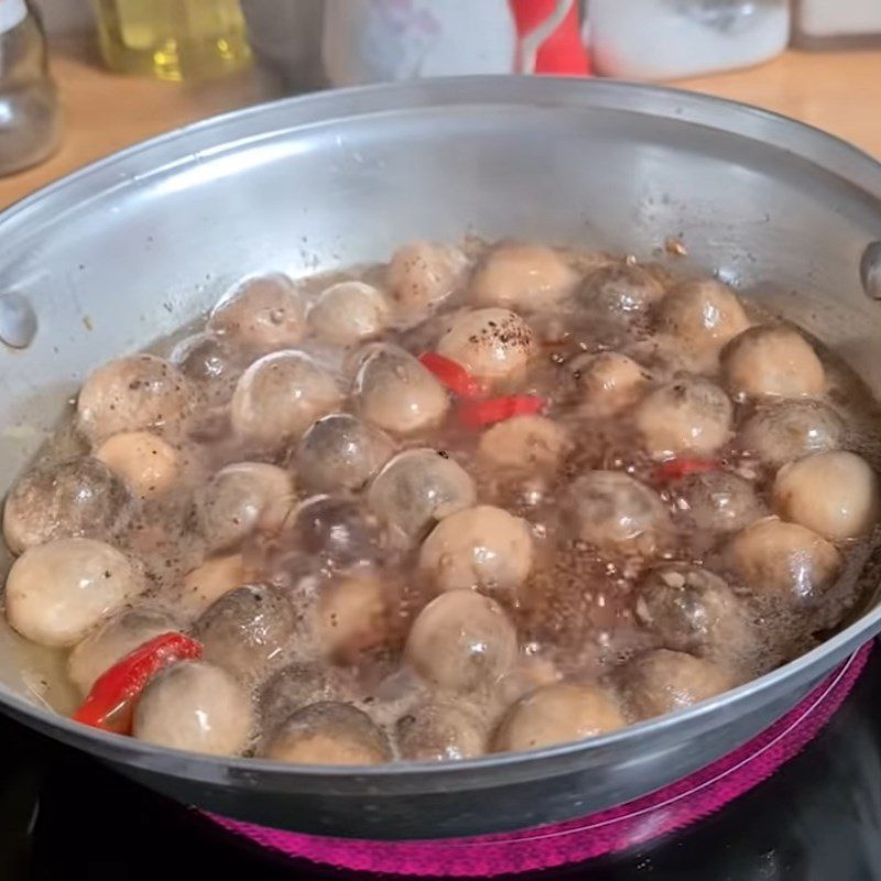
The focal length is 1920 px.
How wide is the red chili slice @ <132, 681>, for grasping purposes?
Around 1.0 centimetres
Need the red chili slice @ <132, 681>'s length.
Around 3.8 centimetres
